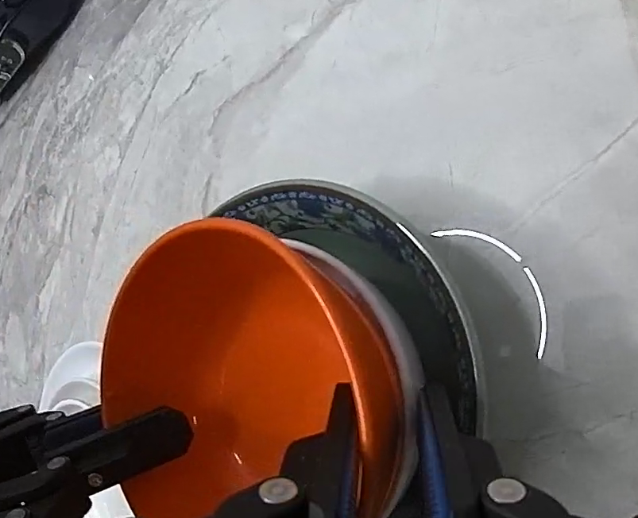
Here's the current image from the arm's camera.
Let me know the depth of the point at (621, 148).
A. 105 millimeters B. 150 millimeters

B. 150 millimeters

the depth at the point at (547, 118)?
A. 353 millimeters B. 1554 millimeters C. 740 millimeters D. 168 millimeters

D. 168 millimeters

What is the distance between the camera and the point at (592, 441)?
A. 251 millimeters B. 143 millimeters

B. 143 millimeters

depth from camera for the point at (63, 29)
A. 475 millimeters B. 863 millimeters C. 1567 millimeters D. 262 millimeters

A. 475 millimeters

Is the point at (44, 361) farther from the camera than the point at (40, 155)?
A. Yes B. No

B. No

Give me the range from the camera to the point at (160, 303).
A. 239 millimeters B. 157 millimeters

B. 157 millimeters

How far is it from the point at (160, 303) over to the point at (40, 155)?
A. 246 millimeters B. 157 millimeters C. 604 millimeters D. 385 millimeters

D. 385 millimeters

